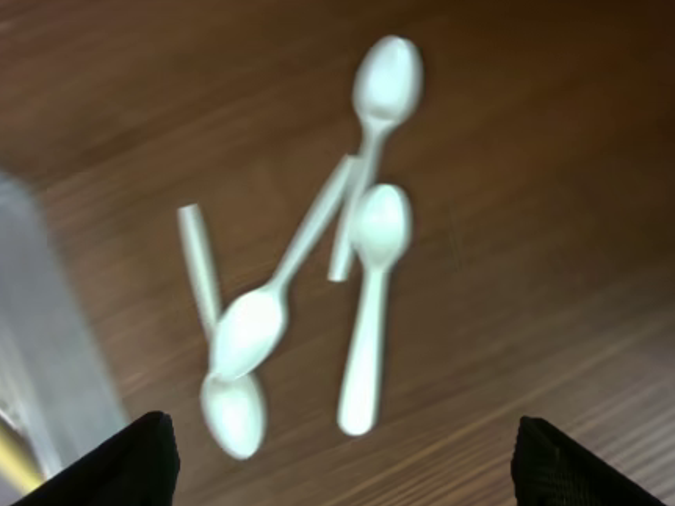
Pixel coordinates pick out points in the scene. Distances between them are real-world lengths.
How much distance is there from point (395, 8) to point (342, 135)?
0.103 m

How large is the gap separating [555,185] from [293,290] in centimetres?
19.0

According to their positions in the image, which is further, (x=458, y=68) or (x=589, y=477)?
(x=458, y=68)

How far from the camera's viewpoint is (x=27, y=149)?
355mm

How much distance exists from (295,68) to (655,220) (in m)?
0.267

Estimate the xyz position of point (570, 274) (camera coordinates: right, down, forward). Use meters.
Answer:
(0.154, 0.014, 0.333)

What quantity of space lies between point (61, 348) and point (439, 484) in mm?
259

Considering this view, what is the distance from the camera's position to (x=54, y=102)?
0.360 meters

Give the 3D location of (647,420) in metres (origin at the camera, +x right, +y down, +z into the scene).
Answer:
(0.198, 0.107, 0.319)

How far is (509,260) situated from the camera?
13.21 inches

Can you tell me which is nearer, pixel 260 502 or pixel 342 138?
pixel 260 502

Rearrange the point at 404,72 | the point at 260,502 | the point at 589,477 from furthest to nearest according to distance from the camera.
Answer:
the point at 404,72 > the point at 260,502 > the point at 589,477

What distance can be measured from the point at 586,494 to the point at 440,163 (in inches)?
11.69

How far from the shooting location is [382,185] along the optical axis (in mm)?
342

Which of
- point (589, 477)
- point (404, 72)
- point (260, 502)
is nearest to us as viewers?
point (589, 477)

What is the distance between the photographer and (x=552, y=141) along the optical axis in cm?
34.6

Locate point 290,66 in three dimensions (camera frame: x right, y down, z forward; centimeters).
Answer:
(-3.3, -13.2, 35.9)

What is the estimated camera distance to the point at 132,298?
33.8 cm

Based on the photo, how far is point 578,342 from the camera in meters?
0.327

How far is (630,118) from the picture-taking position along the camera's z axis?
1.139 feet

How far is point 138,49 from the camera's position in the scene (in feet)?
1.194

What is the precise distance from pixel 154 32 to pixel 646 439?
432 millimetres
